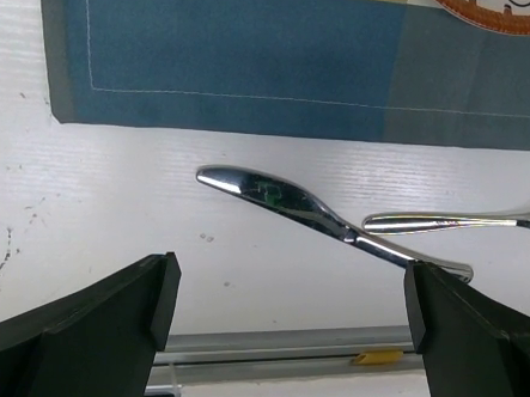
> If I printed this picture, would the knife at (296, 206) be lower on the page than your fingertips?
No.
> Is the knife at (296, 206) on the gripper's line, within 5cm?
no
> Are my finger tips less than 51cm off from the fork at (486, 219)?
yes
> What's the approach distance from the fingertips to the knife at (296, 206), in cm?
That'd be 11.9cm.
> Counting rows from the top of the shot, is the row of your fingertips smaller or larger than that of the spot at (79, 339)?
The row number is smaller for the fingertips.
